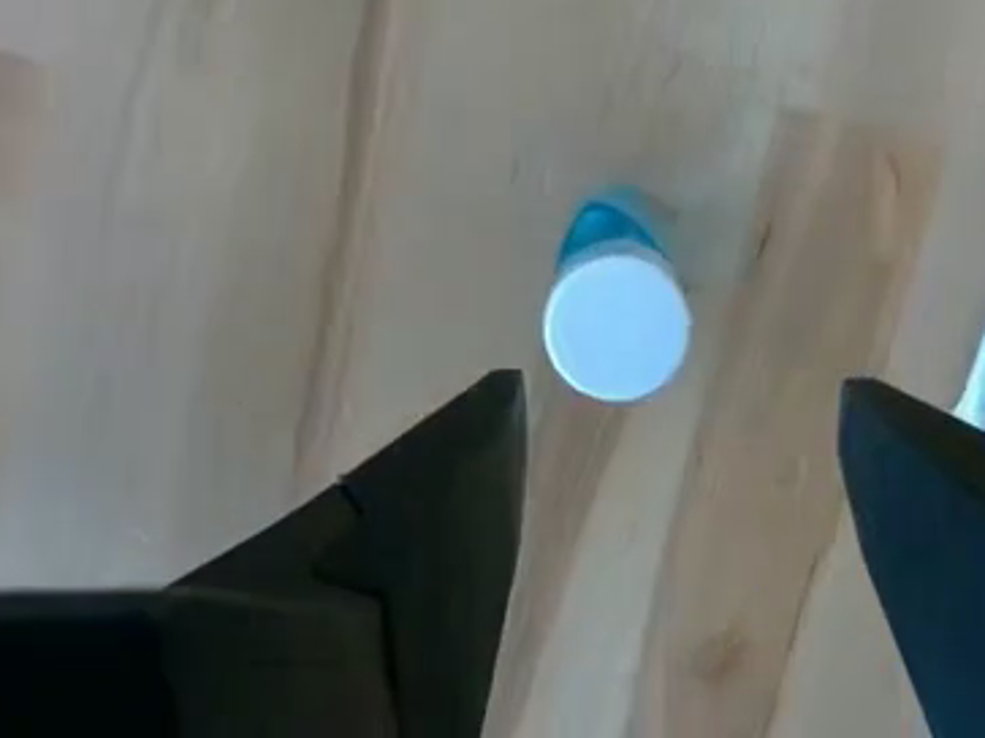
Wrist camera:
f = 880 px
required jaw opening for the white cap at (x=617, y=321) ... 2 cm
